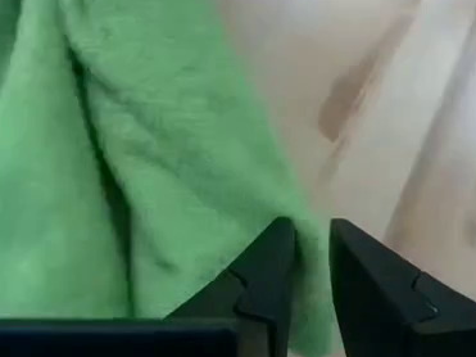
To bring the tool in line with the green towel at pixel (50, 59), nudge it left.
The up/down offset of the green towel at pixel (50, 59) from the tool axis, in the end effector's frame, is 1.7 in up.
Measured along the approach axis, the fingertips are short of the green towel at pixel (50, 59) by 1.2 in.
